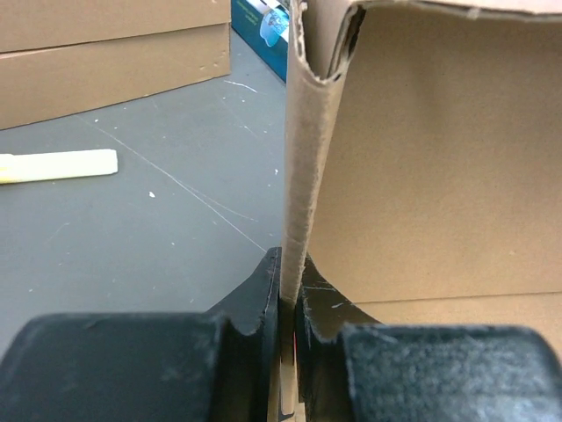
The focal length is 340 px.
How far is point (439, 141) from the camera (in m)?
0.138
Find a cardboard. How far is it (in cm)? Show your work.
Position in the image: (54, 83)
Opposite edges: (109, 40), (118, 102)
Span in the image = sqrt((118 - 109)^2 + (102 - 40)^2) = 63 px
Physical span ≈ 5.8 cm
Distance = focal length * physical span / span in the image = 340 * 5.8 / 63 = 31.3 cm
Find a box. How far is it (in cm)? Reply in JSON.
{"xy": [424, 170], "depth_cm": 14.7}
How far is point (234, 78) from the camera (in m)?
0.399
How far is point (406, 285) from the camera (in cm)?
19.4
